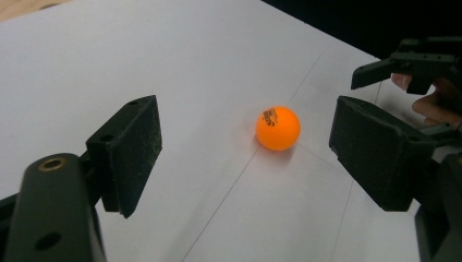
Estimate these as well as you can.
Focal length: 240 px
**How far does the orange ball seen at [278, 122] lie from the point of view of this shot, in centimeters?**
19.9 cm

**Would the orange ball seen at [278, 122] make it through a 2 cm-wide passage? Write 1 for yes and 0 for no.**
0

